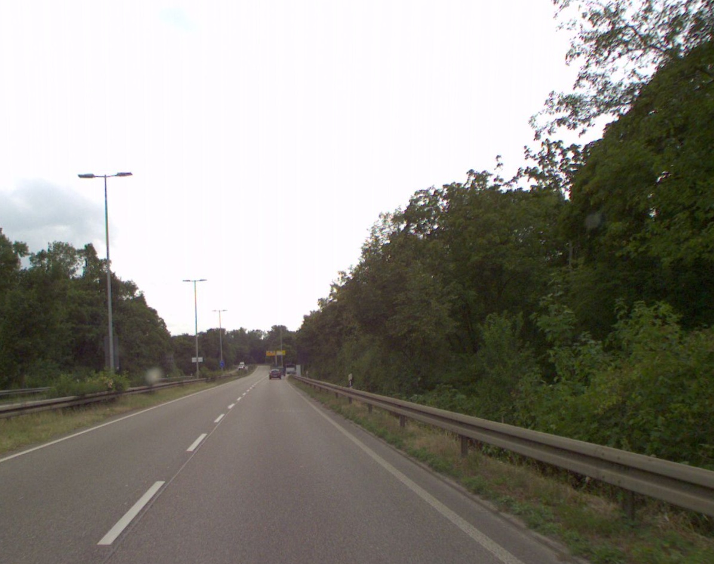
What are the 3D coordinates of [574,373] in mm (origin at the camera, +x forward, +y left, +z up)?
(13374, -4493, -2015)

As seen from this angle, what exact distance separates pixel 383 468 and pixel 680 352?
513cm

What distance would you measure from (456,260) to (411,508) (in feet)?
88.9

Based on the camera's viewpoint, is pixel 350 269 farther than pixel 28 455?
Yes

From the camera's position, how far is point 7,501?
5.94 m

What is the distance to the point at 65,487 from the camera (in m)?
6.89

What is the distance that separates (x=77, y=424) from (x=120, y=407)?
24.1ft

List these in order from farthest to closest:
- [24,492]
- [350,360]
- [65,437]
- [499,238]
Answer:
[350,360], [499,238], [65,437], [24,492]

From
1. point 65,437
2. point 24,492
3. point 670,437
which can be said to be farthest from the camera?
point 65,437

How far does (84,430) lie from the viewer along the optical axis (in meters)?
14.0

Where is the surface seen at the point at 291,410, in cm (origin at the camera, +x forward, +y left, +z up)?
(2087, 251, -467)

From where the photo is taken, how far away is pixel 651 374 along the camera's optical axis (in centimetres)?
978

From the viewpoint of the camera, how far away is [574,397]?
11.6 m

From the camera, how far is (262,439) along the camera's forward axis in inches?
478

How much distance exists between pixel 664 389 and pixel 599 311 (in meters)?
23.4

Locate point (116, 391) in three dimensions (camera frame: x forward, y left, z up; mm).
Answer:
(22062, 9878, -4341)

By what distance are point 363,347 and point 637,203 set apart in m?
37.9

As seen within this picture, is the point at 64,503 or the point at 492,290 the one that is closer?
the point at 64,503

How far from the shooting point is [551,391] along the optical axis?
13855 millimetres

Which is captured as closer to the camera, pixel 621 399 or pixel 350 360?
pixel 621 399

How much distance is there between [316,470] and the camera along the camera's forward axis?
27.8ft

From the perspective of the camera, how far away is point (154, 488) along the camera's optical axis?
6.85m

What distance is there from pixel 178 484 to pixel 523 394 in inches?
354
